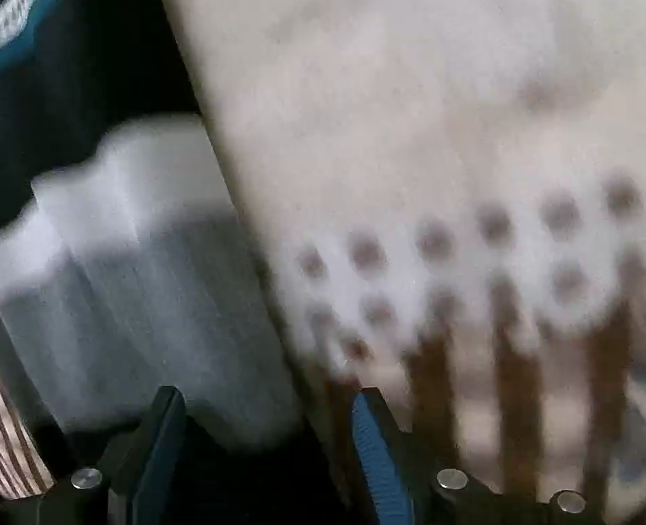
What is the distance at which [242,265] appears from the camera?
0.14m

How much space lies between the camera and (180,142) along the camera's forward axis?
4.96 inches

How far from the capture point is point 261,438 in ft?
0.45

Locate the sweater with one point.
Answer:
(80, 99)

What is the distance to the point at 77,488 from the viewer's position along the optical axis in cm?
6.6

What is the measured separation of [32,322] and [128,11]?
147mm

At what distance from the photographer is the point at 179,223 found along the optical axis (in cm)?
12.5

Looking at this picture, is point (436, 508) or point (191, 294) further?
point (191, 294)

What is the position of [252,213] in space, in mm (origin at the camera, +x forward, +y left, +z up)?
(133, 22, 16)

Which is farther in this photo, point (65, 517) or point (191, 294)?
point (191, 294)

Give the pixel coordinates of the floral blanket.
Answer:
[475,65]

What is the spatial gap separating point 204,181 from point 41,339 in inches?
4.69

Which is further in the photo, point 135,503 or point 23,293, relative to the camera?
point 23,293

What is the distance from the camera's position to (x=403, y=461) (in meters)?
0.09

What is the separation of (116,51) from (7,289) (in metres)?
0.13

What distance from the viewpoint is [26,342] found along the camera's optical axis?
6.64 inches

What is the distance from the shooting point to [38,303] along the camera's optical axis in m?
0.16

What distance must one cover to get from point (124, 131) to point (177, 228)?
0.04 m

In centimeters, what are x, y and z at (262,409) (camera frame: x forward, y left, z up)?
(13.6, 2.0, -5.0)
